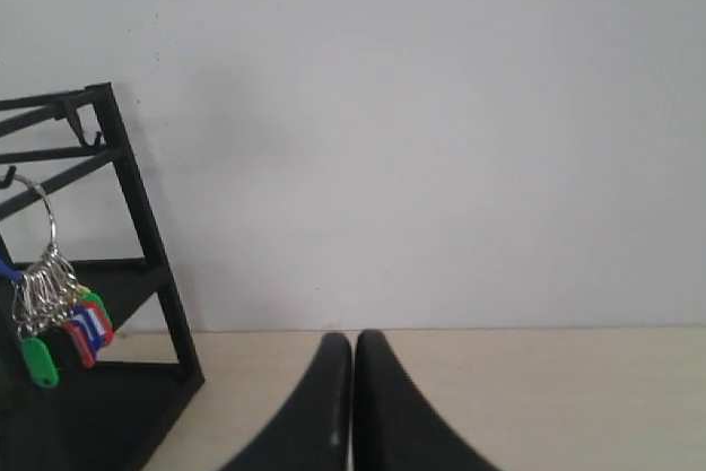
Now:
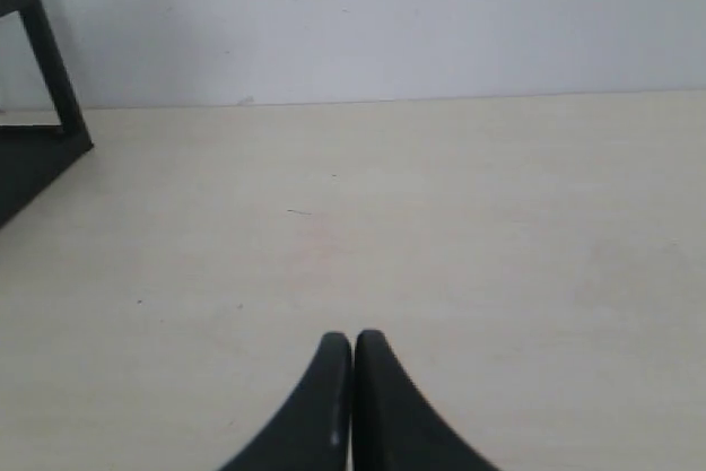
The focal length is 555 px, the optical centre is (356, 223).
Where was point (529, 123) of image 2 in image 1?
[598, 362]
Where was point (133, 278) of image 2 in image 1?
out of view
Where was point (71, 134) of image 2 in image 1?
[189, 377]
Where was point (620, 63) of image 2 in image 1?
[681, 299]
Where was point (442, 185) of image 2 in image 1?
[522, 444]
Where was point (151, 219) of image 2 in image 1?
out of view
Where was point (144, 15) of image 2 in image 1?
[249, 262]
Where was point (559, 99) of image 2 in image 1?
[625, 330]
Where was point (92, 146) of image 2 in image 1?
[204, 380]
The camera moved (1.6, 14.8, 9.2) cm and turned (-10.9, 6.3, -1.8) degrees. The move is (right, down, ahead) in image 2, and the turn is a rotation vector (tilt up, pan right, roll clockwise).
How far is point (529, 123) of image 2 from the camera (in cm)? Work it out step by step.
Same point in image 1: (598, 362)
Lens distortion: small
Without the rotation = (598, 362) rotated by (10.9, -6.3, 1.8) degrees = (520, 256)
Disparity in y = 256 - 123 = 133 px
Pixels from centre = 256 - 223 = 33 px
Depth = (focal length * move down - pixels from centre * move ahead) / disparity = (555 * 14.8 - 33 * 9.2) / 133 = (8214 - 303.6) / 133 = 7910.4 / 133 = 59.5 cm
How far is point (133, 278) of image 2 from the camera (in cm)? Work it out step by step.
Same point in image 1: out of view, so can't triangulate
Depth by eye ≈ 43.2 cm
